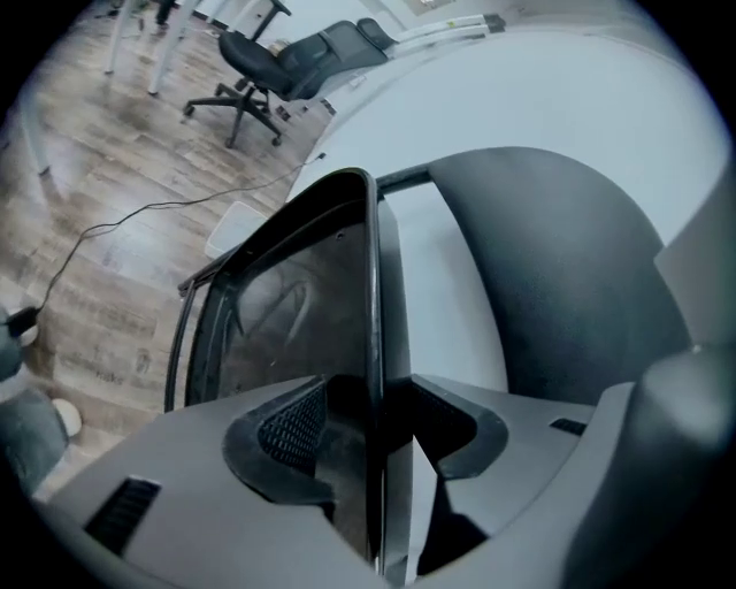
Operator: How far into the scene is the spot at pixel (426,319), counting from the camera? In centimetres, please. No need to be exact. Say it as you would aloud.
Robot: Twenty-one centimetres
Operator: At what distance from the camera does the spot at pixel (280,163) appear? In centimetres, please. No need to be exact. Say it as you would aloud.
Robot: Ninety-two centimetres
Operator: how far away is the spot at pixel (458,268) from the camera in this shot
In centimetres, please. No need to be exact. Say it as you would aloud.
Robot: Twenty centimetres
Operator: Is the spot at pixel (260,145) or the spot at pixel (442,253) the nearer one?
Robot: The spot at pixel (442,253)
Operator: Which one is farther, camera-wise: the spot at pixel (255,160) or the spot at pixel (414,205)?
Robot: The spot at pixel (255,160)
